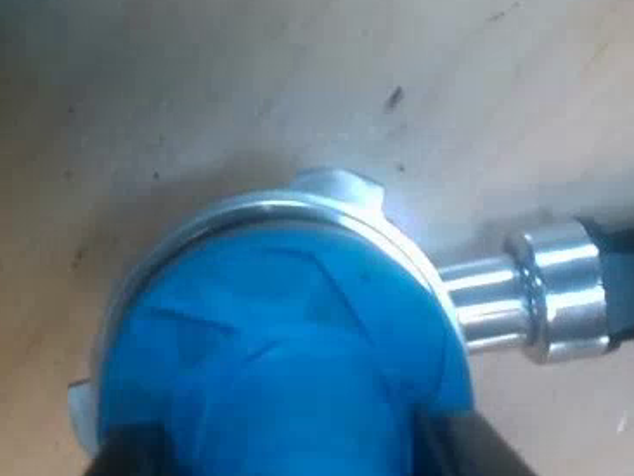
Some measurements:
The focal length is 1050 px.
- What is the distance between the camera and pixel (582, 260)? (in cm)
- 19.2 centimeters
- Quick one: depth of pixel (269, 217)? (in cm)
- 15.1 centimeters
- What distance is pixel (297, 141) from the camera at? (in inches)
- 8.0 inches
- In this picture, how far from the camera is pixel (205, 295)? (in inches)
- 5.2 inches
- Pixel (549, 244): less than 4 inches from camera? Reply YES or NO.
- NO
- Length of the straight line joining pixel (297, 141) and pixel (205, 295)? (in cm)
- 7.6 centimeters
